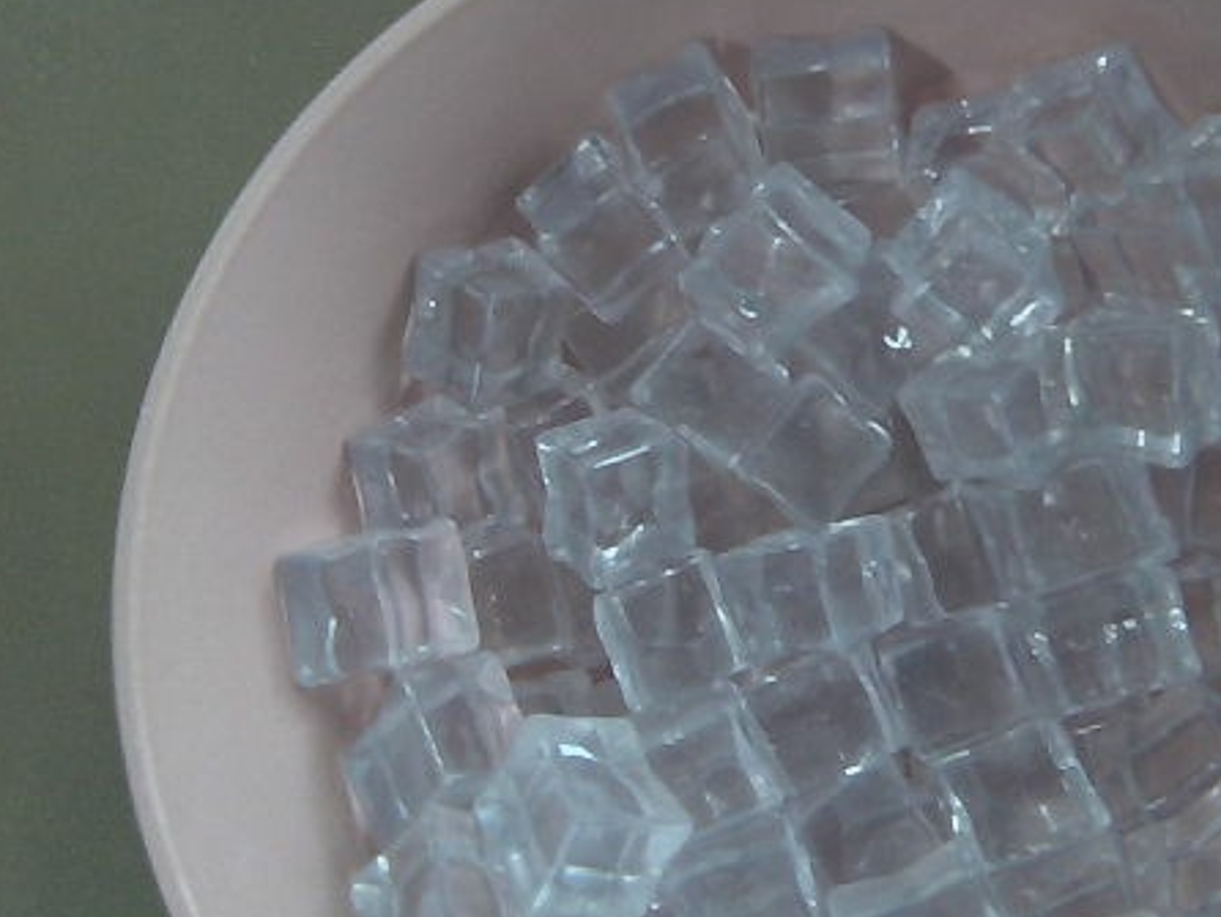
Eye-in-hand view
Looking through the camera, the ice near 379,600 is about 8.1 in away.
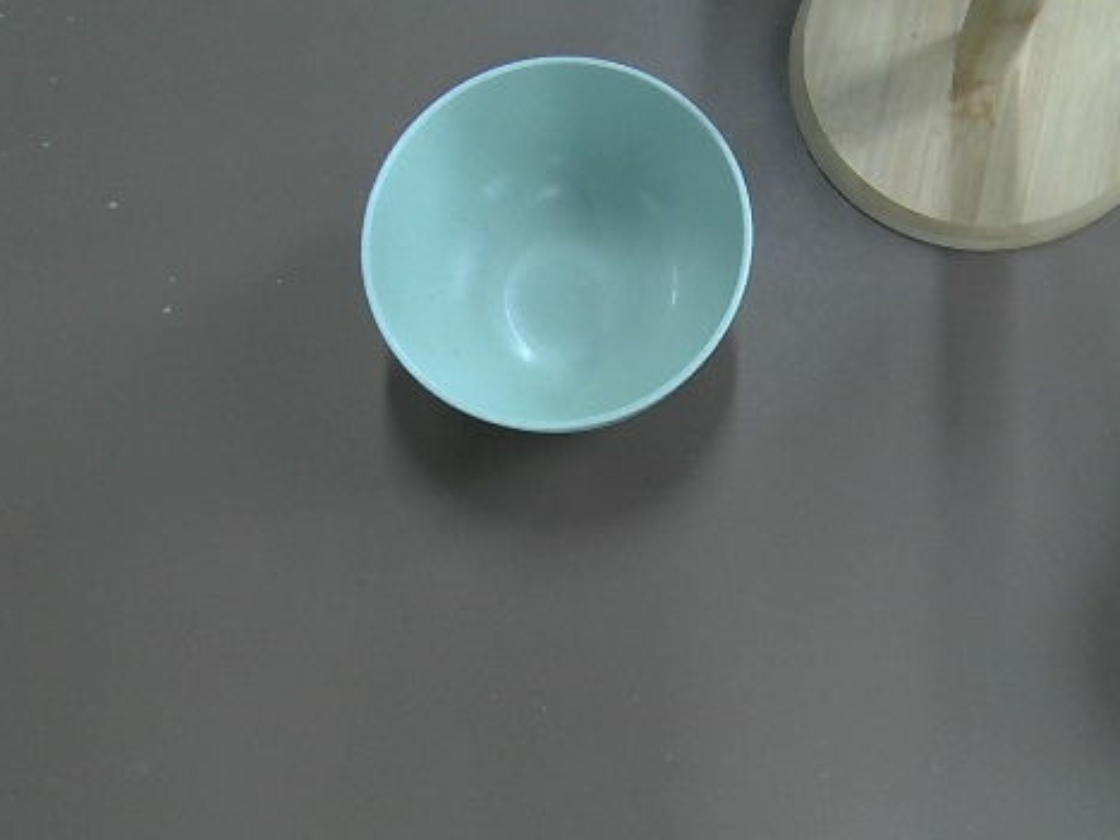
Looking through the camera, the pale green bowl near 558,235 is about 16.8 in away.
